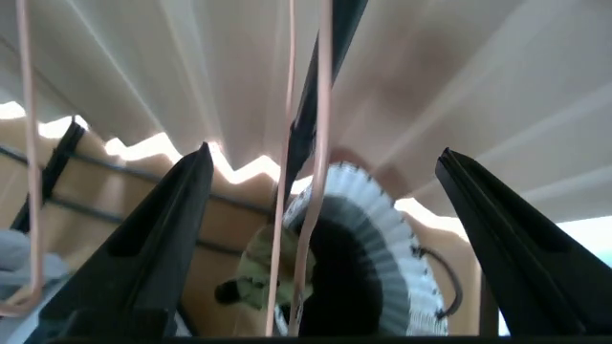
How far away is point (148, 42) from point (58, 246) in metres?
0.739

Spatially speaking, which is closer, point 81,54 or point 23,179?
point 81,54

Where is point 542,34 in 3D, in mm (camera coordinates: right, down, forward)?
(332, -190, 431)

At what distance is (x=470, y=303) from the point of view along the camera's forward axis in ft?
3.501

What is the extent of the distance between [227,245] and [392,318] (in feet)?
1.717

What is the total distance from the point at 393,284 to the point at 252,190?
514 millimetres

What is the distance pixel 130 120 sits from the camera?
881 millimetres

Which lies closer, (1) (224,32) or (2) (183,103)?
(1) (224,32)

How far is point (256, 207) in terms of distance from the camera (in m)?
1.013

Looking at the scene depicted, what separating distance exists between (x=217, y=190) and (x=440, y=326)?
729 millimetres

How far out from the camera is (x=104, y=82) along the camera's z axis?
69.4 cm

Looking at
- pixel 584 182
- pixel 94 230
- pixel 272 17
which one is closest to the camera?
pixel 272 17

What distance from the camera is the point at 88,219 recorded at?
3.090ft

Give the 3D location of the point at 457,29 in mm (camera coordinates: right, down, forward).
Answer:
(218, -202, 441)

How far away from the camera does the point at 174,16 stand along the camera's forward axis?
0.475 m

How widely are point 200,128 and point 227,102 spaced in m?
0.193

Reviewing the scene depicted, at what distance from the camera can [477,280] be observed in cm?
108.6

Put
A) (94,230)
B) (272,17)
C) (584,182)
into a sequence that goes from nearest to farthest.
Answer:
(272,17) < (584,182) < (94,230)

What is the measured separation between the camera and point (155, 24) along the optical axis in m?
0.491

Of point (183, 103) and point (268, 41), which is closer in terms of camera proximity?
point (268, 41)

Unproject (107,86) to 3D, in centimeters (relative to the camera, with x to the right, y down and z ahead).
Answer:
(-44.8, -19.4, 70.7)

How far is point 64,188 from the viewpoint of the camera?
0.952 m

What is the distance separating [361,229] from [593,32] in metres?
0.585
